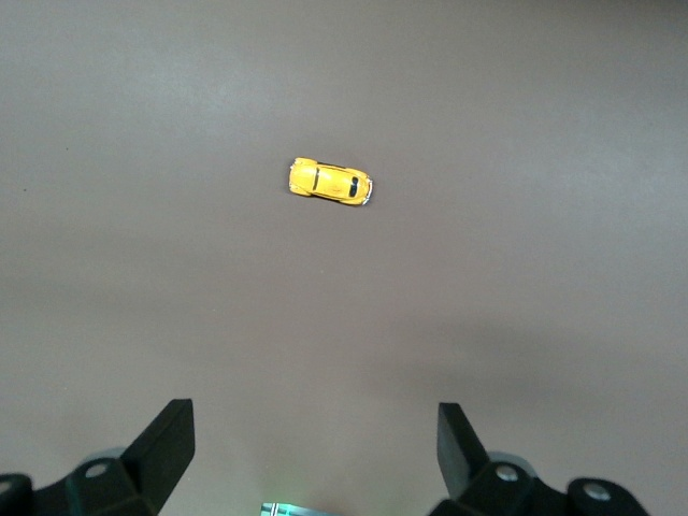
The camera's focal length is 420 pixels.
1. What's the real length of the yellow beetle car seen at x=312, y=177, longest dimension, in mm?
about 108 mm
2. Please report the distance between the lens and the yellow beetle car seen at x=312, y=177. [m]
about 0.536 m
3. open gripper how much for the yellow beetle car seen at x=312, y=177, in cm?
about 4.3 cm
